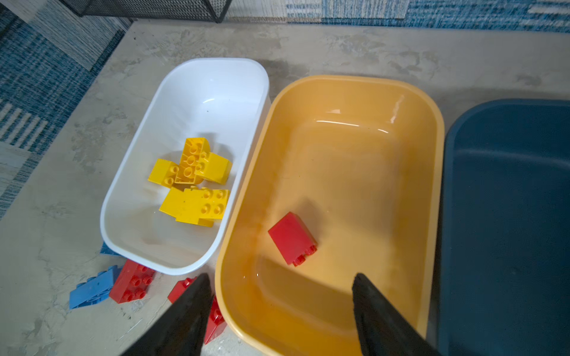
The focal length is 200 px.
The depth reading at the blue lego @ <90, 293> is 242 mm.
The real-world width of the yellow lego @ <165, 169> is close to 32 mm.
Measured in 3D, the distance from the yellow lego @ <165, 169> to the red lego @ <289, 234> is 188 mm.
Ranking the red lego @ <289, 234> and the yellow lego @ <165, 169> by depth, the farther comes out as the yellow lego.
